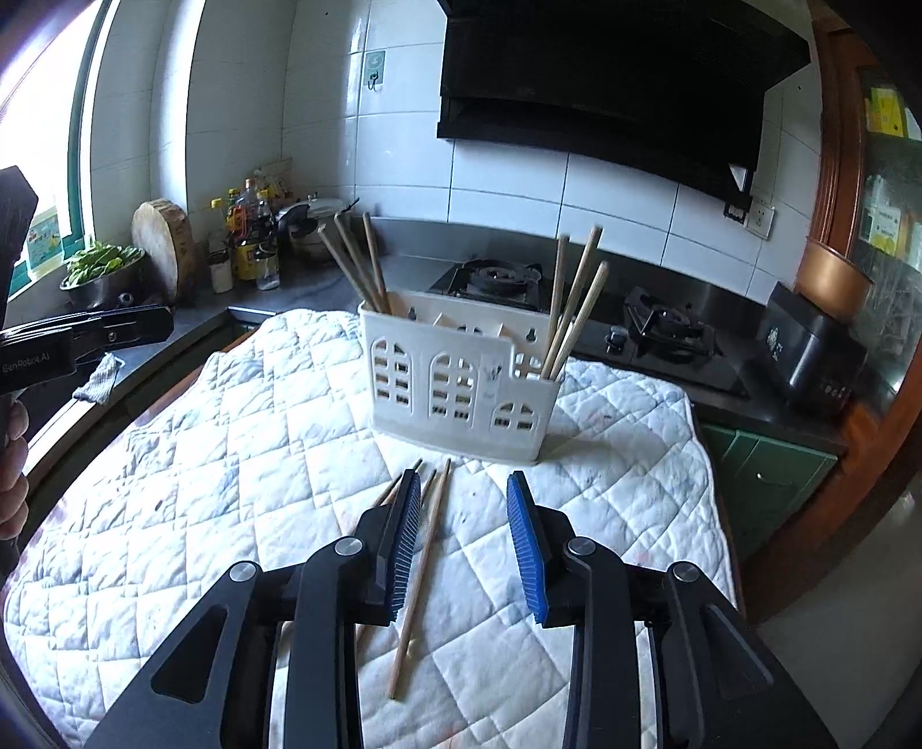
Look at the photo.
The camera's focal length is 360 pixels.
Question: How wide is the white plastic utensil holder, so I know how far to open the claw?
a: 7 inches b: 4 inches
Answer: a: 7 inches

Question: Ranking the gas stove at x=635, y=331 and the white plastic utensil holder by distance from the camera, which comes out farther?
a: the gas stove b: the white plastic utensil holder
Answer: a: the gas stove

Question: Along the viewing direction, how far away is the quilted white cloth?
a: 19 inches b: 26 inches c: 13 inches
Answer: c: 13 inches

